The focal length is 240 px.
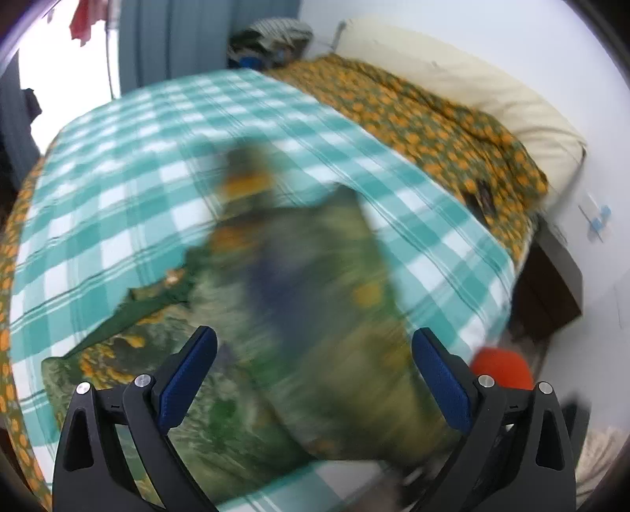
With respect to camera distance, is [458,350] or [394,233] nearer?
[458,350]

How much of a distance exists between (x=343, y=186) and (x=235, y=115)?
504mm

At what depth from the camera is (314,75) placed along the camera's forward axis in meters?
1.068

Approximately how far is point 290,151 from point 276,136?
0.103 metres

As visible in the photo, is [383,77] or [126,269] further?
[383,77]

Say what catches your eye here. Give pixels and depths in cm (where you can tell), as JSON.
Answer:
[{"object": "orange floral blanket", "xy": [433, 129], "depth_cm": 74.5}, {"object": "dark cabinet", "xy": [551, 284]}, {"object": "cream pillow", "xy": [473, 89], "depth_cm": 69.1}, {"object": "large garment", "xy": [299, 315]}]

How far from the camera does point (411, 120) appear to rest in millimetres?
773

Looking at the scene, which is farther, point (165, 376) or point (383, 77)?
point (383, 77)

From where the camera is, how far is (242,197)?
1.528ft

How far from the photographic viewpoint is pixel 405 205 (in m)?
0.560

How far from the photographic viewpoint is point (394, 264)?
1.424 feet

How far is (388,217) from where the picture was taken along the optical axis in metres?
0.521

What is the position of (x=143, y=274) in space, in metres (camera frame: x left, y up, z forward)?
(0.280, -0.024, 0.326)

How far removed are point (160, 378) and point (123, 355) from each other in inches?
10.45

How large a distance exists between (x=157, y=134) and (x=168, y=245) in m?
0.480

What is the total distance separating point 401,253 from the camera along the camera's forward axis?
456mm

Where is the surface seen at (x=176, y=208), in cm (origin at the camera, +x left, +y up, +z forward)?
(27.3, 10.1, 41.7)

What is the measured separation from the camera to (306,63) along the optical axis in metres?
1.178
